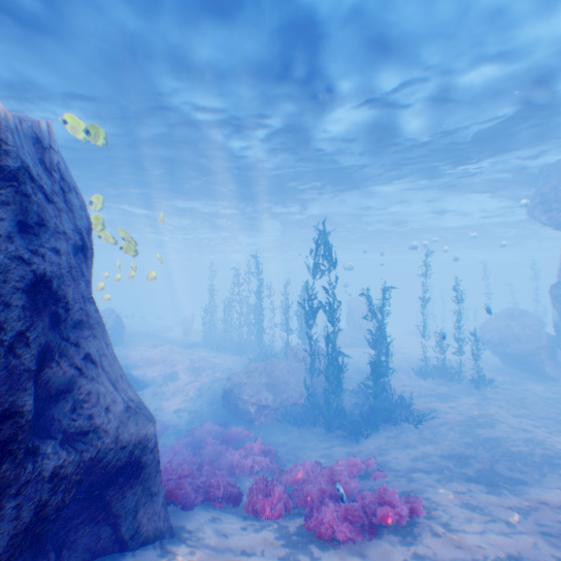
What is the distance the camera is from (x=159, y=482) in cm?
556

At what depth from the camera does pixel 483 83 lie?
44.0 feet

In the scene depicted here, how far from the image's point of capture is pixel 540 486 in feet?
25.1

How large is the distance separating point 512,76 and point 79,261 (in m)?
16.1

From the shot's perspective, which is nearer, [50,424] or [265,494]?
[50,424]

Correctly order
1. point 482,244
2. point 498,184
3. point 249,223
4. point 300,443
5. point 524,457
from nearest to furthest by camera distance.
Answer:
point 524,457 < point 300,443 < point 498,184 < point 249,223 < point 482,244

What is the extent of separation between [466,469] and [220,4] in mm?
14703

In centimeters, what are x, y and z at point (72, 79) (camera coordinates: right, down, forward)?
(-810, -778, 1283)

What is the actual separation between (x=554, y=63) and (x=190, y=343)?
1092 inches

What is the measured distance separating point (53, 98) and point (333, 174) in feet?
51.7

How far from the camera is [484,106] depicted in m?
15.0

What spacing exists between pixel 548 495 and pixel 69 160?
25.6m

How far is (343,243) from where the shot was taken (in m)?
48.4

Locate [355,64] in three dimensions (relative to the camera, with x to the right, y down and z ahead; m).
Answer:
(2.67, -7.77, 12.27)

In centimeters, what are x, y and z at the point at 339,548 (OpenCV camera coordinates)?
(100, 454, 548)

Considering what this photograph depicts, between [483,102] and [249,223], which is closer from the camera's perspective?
[483,102]

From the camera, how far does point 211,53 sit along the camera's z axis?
1161 centimetres

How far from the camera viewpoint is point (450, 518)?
6486 mm

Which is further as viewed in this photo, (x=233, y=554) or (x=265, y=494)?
(x=265, y=494)

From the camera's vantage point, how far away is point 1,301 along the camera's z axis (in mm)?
3363

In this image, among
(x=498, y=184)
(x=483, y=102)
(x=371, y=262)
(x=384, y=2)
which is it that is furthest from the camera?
(x=371, y=262)

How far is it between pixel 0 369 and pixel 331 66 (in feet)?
44.1

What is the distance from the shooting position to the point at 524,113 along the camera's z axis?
613 inches
